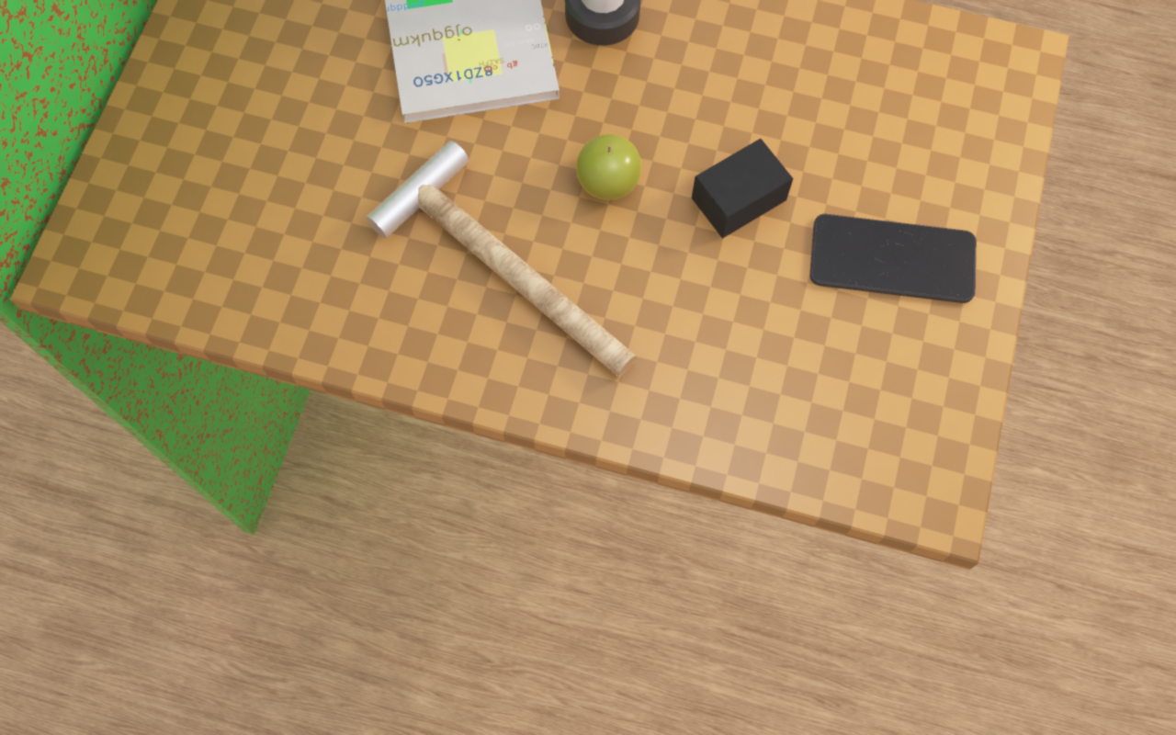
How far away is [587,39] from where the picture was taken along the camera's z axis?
1213mm

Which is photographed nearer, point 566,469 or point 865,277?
point 865,277

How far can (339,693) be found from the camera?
75.02 inches

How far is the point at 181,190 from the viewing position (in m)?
1.164

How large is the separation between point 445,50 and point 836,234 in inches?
16.67

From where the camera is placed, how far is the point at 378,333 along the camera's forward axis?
1112 millimetres

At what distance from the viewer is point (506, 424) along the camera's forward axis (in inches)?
42.55

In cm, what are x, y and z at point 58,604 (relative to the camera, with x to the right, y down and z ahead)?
(-85.1, 38.2, 195.4)

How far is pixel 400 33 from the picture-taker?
1209 millimetres

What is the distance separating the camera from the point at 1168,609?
76.90 inches

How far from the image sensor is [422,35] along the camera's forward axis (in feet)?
3.964

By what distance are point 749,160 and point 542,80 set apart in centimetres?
22.2

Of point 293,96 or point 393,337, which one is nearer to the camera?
point 393,337

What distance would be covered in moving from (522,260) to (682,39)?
0.299 meters

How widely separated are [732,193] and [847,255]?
0.123 meters

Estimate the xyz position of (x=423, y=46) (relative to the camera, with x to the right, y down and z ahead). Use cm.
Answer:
(-16.3, -31.8, 120.4)

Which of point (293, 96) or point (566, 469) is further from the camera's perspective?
point (566, 469)
